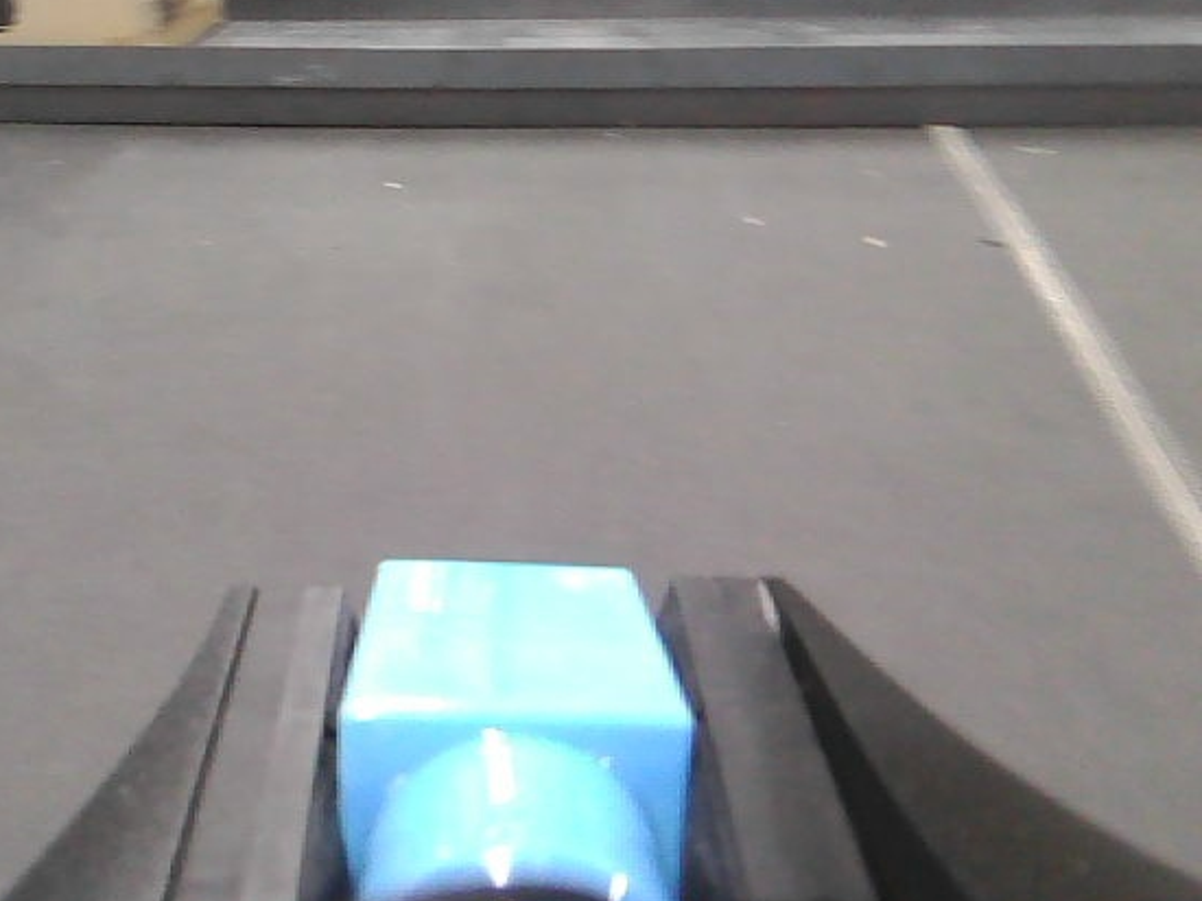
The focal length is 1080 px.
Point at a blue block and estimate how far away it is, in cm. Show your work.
Pixel: (475, 650)
Edges: (339, 724), (691, 731)
Size in pixels = √((691 − 339)² + (731 − 724)²) = 352 px
True size ≈ 3.0 cm
Distance from the camera = focal length × true size / size in pixels = 1080 × 3.0 / 352 = 9.2 cm
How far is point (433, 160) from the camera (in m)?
0.96
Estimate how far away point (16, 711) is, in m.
0.51
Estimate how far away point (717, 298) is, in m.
0.78
